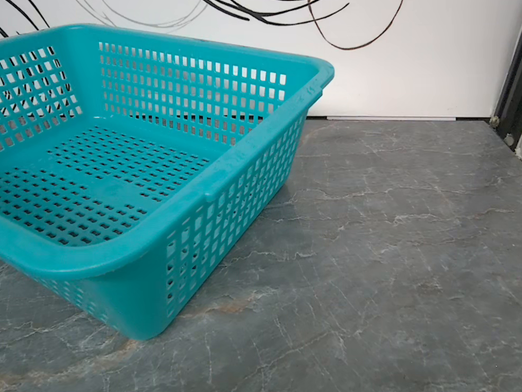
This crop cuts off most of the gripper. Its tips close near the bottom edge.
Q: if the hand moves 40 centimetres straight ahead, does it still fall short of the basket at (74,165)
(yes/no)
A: no
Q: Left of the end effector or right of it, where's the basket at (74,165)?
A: left
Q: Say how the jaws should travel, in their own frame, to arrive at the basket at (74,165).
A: 22.5 centimetres to the left, 7.3 centimetres down and 27.4 centimetres forward
